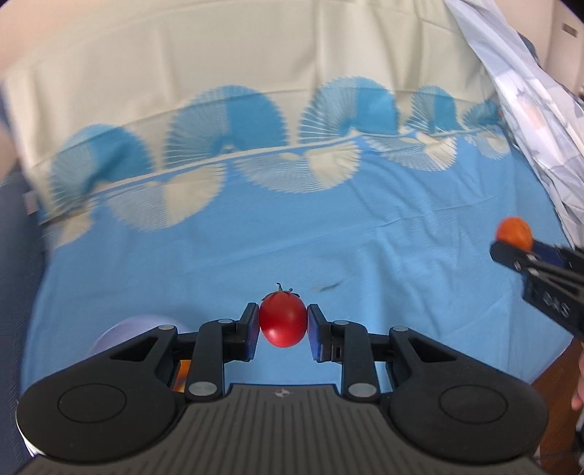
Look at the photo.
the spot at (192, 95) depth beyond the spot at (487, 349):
17 centimetres
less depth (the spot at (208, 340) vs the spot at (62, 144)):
the spot at (208, 340)
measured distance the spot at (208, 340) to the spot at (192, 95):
52 centimetres
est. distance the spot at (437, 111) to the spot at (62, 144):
95 centimetres
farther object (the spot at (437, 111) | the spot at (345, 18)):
the spot at (437, 111)
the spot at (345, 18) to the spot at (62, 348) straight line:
83 centimetres
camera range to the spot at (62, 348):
30 centimetres
